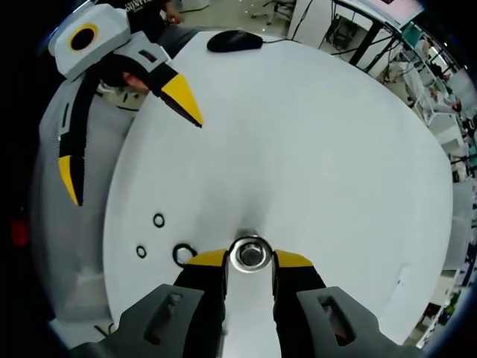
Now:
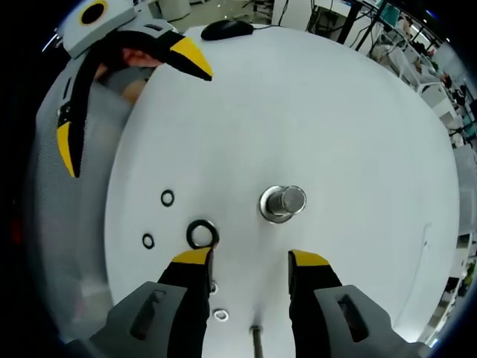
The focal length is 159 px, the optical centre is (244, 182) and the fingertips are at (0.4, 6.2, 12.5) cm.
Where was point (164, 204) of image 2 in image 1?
[156, 225]
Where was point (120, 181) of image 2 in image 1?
[119, 194]
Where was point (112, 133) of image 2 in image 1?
[112, 145]
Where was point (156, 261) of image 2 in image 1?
[147, 270]
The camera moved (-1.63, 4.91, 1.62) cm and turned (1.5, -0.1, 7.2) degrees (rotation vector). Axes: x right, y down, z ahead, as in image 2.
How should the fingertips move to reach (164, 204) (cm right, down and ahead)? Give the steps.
Match in image 1: (156, 225)
Lens distortion: too large to triangulate
Estimated depth: about 16.1 cm
Right of the camera: about -8.9 cm
Down from the camera: about 2.4 cm
Offset = (right, down, depth) - fingertips = (-8.9, 2.4, 16.1) - (0.4, 6.2, 12.5) = (-9.3, -3.8, 3.6) cm
Is that point where the fingertips would close? no
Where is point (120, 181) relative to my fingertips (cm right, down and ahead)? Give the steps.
Match in image 1: (119, 194)
Lens distortion: too large to triangulate
Estimated depth: about 16.7 cm
Right of the camera: about -16.8 cm
Down from the camera: about -0.1 cm
Offset = (right, down, depth) - fingertips = (-16.8, -0.1, 16.7) - (0.4, 6.2, 12.5) = (-17.2, -6.3, 4.2) cm
Is that point where the fingertips would close? no
